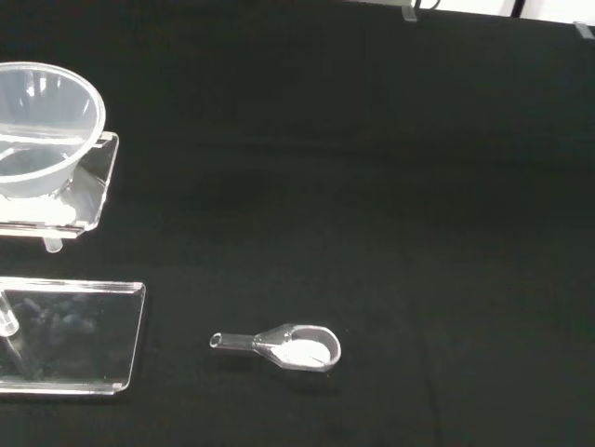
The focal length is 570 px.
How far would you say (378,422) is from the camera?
44.7cm

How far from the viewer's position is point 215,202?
571 mm

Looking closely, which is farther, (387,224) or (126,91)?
(126,91)

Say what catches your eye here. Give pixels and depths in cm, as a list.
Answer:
- scoop (289, 347): 47.0 cm

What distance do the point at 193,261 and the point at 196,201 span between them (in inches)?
2.91

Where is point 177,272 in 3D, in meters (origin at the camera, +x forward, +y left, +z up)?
(0.511, 0.111, -0.043)

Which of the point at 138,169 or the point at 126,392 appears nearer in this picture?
the point at 126,392

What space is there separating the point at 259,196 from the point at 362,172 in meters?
0.12

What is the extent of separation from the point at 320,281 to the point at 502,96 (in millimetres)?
407

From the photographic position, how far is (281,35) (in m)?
0.78

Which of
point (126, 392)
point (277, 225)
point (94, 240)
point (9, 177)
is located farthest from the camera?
point (277, 225)

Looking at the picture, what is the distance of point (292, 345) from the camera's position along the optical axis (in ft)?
1.55

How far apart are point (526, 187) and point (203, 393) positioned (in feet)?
1.40

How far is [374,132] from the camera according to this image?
2.214ft

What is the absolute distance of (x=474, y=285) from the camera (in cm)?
54.6

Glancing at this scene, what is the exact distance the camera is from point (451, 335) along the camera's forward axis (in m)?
0.51

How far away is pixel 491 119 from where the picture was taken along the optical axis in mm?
721

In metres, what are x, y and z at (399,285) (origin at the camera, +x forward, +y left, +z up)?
(0.535, -0.093, -0.057)
